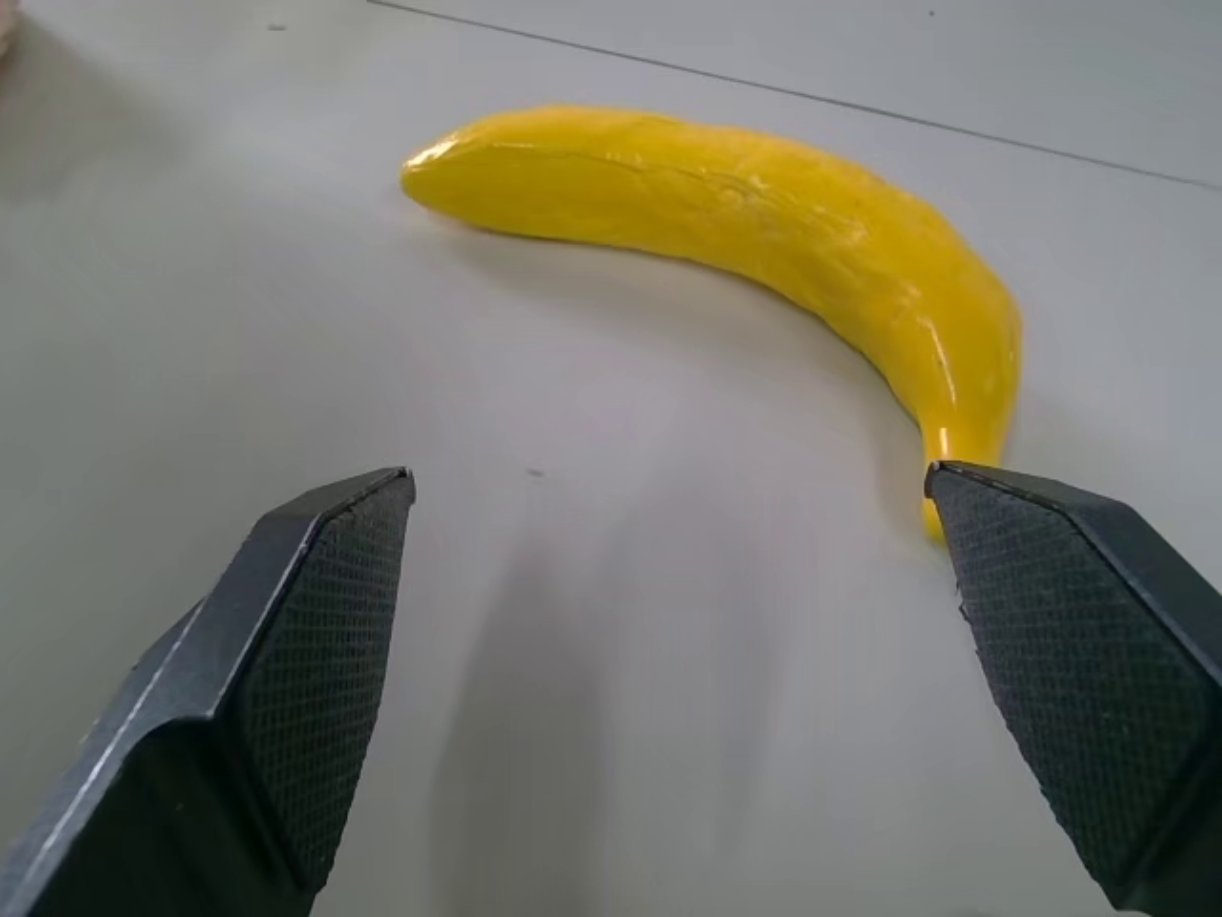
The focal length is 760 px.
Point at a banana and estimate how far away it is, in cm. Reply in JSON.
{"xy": [764, 220], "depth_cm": 16.1}
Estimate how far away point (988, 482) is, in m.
0.09
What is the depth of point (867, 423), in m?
0.15
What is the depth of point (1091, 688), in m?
0.07
